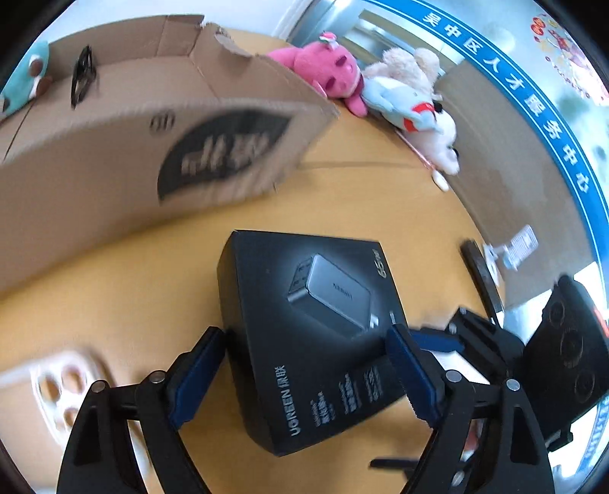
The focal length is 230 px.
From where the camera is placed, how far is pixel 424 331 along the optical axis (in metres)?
0.137

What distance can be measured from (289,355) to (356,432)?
0.303ft

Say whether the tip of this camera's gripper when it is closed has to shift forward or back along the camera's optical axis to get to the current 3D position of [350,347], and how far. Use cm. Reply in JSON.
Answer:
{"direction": "back", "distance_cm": 2.8}

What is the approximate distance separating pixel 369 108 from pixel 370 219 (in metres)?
0.324

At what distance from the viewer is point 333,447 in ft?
0.363

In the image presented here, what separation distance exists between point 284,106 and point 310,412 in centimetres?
13.5

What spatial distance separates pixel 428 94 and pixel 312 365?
25.08 inches

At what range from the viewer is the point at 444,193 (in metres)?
0.447

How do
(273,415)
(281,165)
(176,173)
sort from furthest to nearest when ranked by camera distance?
(281,165) > (176,173) > (273,415)

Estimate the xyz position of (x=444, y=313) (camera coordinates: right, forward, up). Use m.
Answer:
(0.166, 0.235, -0.059)

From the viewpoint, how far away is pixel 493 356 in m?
0.109

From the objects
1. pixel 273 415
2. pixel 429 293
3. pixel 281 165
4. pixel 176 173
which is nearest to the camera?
pixel 273 415

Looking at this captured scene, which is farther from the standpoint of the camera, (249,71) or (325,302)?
(249,71)

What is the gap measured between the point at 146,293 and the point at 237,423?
8.4cm

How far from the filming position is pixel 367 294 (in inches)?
4.60

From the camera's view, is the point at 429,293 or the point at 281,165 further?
the point at 429,293

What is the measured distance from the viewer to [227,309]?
0.103m

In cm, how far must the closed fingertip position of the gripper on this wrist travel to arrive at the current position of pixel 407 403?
11.8

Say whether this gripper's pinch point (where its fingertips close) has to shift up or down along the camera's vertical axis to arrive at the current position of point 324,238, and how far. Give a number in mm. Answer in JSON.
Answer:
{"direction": "up", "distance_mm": 48}

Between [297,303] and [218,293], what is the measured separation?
5.4cm

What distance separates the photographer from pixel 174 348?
0.101 m

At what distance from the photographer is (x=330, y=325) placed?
10.1 cm

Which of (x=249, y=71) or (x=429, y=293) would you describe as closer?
(x=249, y=71)

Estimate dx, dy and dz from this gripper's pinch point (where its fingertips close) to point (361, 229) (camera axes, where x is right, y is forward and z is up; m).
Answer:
(0.055, 0.086, 0.067)

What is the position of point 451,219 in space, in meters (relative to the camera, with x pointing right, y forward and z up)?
(0.292, 0.391, 0.087)

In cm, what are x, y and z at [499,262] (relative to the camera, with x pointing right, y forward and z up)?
(53.7, 47.4, 0.1)

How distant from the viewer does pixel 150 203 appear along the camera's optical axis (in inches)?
3.99
